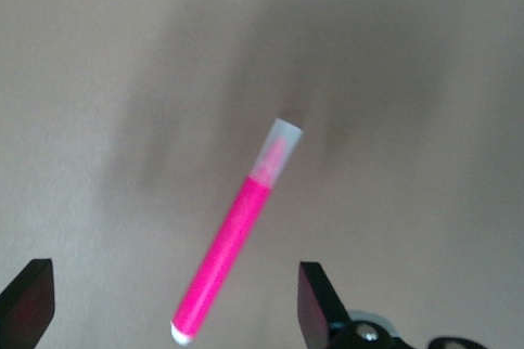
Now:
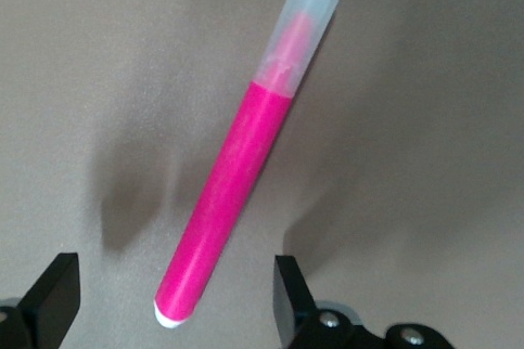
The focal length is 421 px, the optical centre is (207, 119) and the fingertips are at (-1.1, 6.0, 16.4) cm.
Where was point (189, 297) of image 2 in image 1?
[201, 317]
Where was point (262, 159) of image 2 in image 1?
[252, 226]
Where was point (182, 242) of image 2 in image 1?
[197, 276]
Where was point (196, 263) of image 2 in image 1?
[208, 291]
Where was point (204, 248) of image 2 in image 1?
[215, 284]
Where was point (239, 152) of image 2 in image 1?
[239, 221]
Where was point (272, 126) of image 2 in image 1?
[261, 205]
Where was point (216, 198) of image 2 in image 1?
[222, 250]
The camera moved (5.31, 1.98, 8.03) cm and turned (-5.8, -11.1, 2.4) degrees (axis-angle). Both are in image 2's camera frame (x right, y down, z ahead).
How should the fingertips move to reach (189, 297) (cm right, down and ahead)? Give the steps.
Same point in image 1: (201, 317)
Lens distortion: small
Without the rotation = (201, 317) rotated by (5.8, 11.1, -2.4) degrees = (289, 268)
Parallax in x = 289 - 189 = 100 px
Pixels from centre = 289 - 207 = 82 px
Depth = (focal length * move right - pixels from centre * move ahead) / parallax = (421 * 5.31 - 82 * 8.03) / 100 = (2235.51 - 658.46) / 100 = 1577.05 / 100 = 15.8 cm
Right of the camera = (x - centre x) * depth / focal length = (189 - 207) * 15.8 / 421 = -0.7 cm
Down from the camera = (y - centre y) * depth / focal length = (297 - 119) * 15.8 / 421 = 6.7 cm
From the fingertips = (right, down, depth) - fingertips = (-0.7, 6.7, 15.8) - (-1.1, 6.0, 16.4) = (0.4, 0.7, -0.6) cm
Between the fingers? yes
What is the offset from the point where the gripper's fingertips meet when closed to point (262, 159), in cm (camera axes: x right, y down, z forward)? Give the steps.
Same point in image 1: (252, 226)
Lens distortion: small
Without the rotation = (252, 226) rotated by (5.8, 11.1, -2.4) degrees = (339, 181)
Parallax in x = 339 - 262 = 77 px
Pixels from centre = 339 - 207 = 132 px
Depth = (focal length * move right - pixels from centre * move ahead) / parallax = (421 * 5.31 - 132 * 8.03) / 77 = (2235.51 - 1059.96) / 77 = 1175.55 / 77 = 15.3 cm
Right of the camera = (x - centre x) * depth / focal length = (262 - 207) * 15.3 / 421 = 2.0 cm
Down from the camera = (y - centre y) * depth / focal length = (159 - 119) * 15.3 / 421 = 1.5 cm
From the fingertips = (right, down, depth) - fingertips = (2.0, 1.5, 15.3) - (-1.1, 6.0, 16.4) = (3.1, -4.5, -1.1) cm
Between the fingers? no
